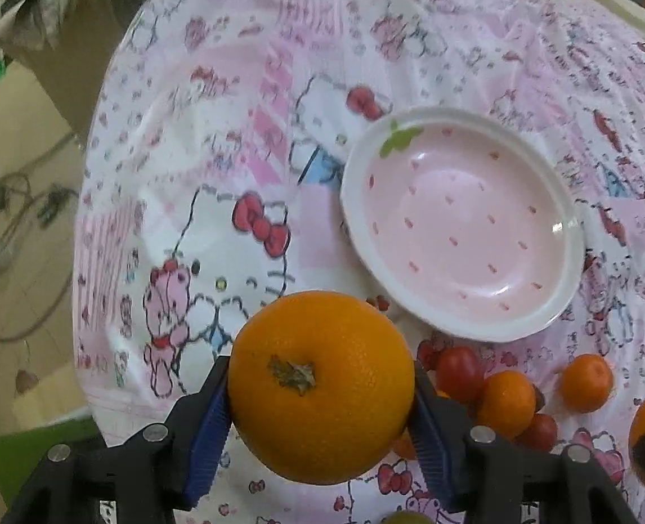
### Depth comparison between the pink strawberry plate at x=461, y=227 and pixel x=134, y=500: which is farther? Reply in plain English.
When the pink strawberry plate at x=461, y=227 and pixel x=134, y=500 are compared by camera distance, the farther is the pink strawberry plate at x=461, y=227.

### Depth comparison between the pink Hello Kitty cloth at x=225, y=154 and pixel x=265, y=503: which is farther? Reply in plain English.
When the pink Hello Kitty cloth at x=225, y=154 and pixel x=265, y=503 are compared by camera distance, the farther is the pink Hello Kitty cloth at x=225, y=154.

### Depth comparison between pixel x=537, y=71 and pixel x=306, y=113: which is farther? Reply in plain English.
When pixel x=537, y=71 and pixel x=306, y=113 are compared by camera distance, the farther is pixel x=537, y=71.

### Depth comparison between pixel x=229, y=148 and pixel x=489, y=109: which is farther? Reply in plain English.
When pixel x=229, y=148 and pixel x=489, y=109 are compared by camera distance, the farther is pixel x=489, y=109.

